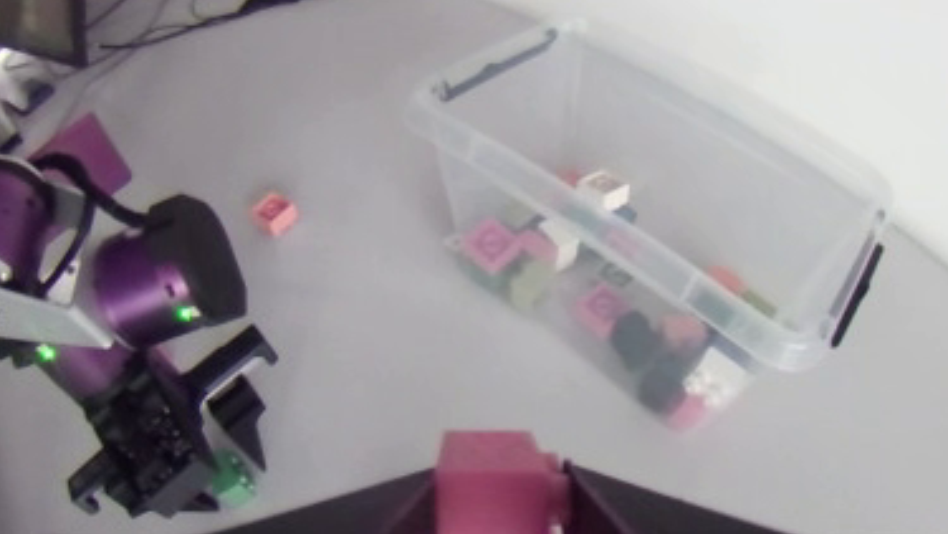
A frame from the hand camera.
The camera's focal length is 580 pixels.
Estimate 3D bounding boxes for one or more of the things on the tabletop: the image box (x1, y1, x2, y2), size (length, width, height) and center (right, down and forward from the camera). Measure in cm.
1. clear plastic box: [407, 23, 890, 428], [29.4, 19.6, 17.8], [11.5, -2.9, 39.4] cm

